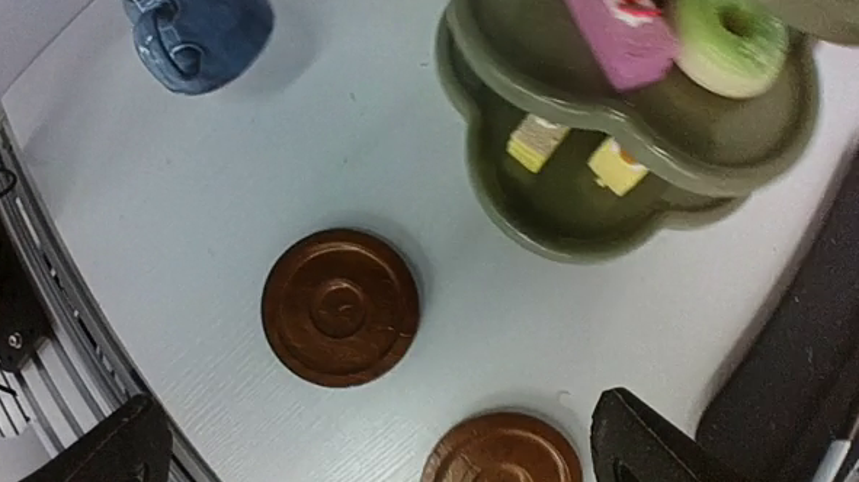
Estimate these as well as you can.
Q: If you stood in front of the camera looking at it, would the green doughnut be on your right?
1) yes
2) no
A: 2
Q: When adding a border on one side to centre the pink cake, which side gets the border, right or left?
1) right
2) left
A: 1
